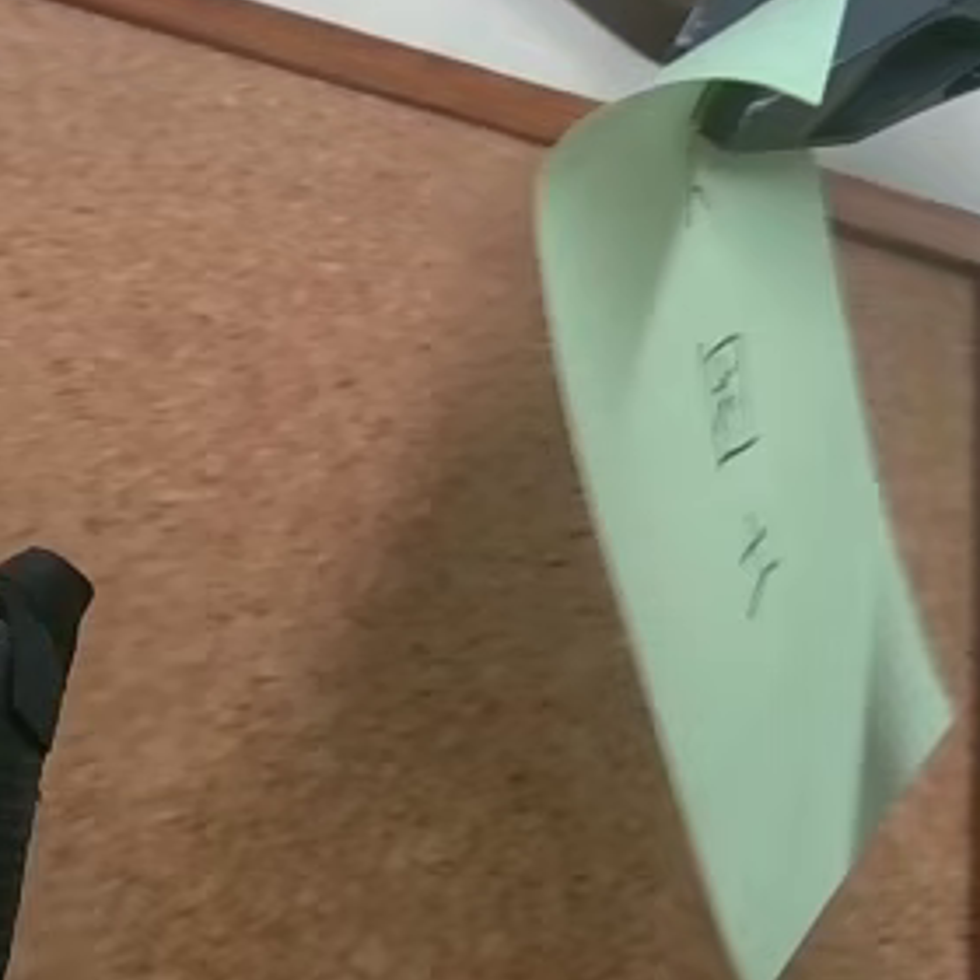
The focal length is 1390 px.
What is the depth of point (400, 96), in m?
0.241
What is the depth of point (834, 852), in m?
0.118
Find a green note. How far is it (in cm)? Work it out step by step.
Position in the image: (705, 369)
Edge pixels: (689, 57), (801, 935)
Span in the image = √((801 - 689)² + (935 - 57)²) = 885 px
Real span ≈ 7.0 cm
Distance = focal length · real span / span in the image = 1390 · 7.0 / 885 = 11.0 cm
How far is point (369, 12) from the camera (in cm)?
29.4
